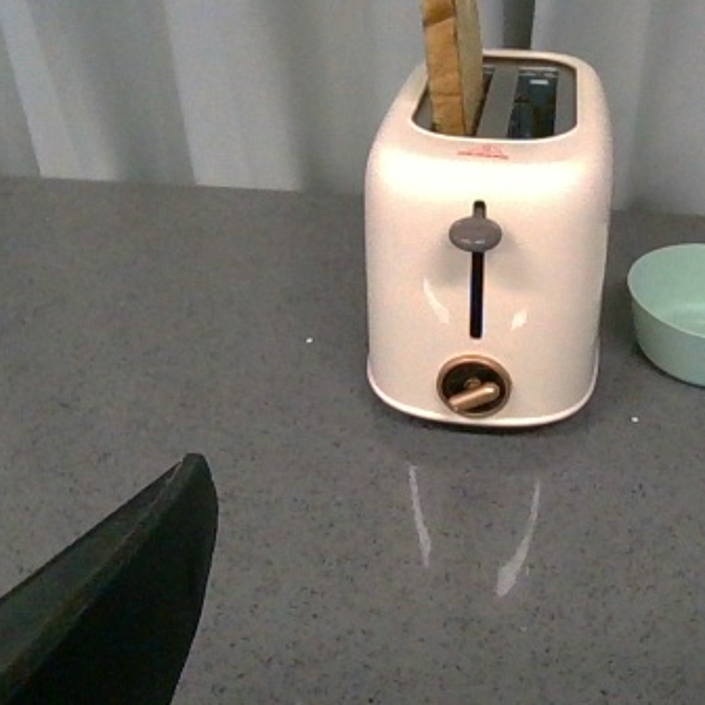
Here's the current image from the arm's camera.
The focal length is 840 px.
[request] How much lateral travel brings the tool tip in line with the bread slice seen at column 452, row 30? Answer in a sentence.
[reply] It's 0.6 inches to the left.
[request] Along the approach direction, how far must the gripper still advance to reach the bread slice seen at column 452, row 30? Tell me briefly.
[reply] Close to 14.4 inches.
